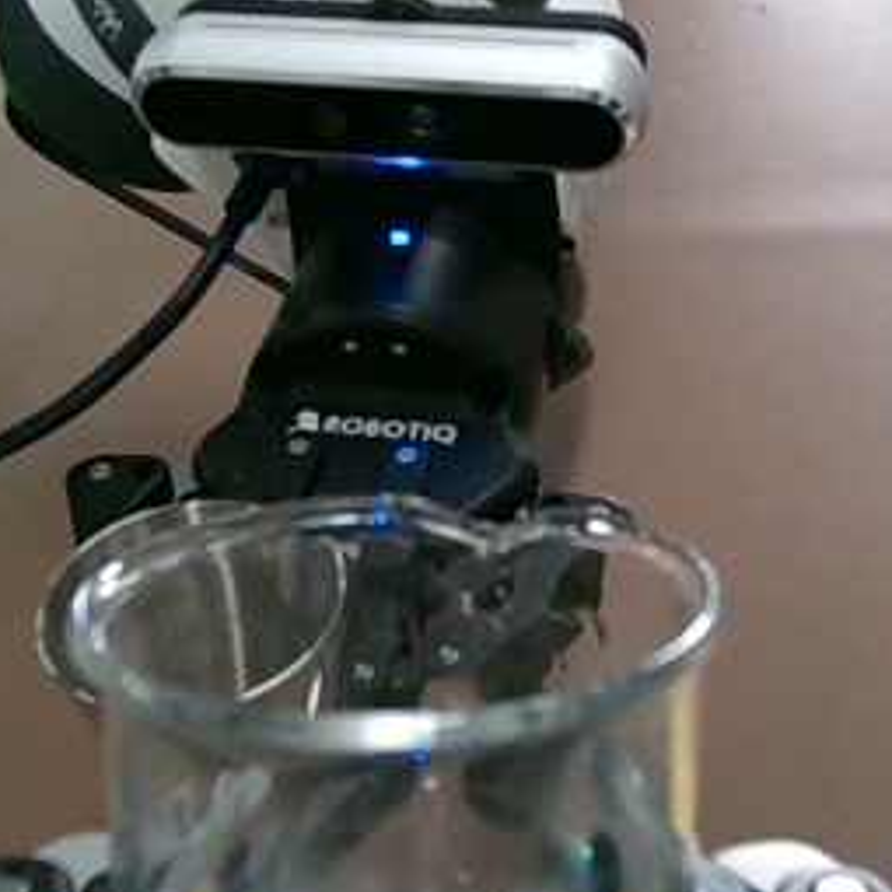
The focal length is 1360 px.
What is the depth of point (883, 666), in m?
0.41
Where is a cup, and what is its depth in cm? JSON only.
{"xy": [397, 725], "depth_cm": 11.5}
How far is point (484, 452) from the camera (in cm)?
25.9
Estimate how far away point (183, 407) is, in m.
0.58
